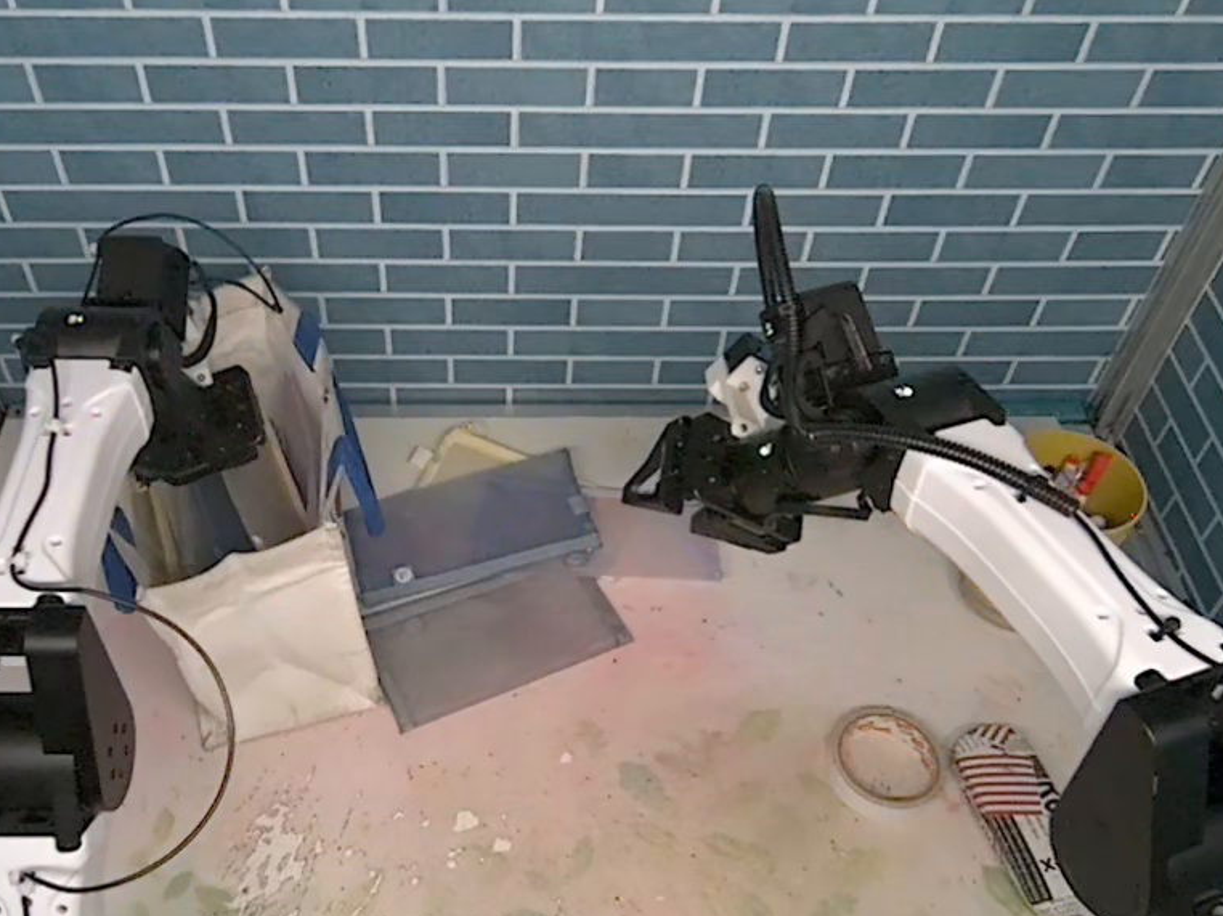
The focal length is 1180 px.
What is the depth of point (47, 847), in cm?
60.8
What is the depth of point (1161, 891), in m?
0.525
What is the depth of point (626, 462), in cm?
119.7
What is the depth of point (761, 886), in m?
0.909
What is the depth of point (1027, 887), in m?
0.888
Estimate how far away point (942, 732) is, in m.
0.994
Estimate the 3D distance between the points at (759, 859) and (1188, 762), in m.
0.466
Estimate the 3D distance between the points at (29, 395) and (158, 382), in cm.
8.0
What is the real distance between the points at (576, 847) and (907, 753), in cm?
29.2
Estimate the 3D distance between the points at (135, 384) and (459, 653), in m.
0.434
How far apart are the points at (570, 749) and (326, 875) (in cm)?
22.3
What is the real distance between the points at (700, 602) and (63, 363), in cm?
61.0
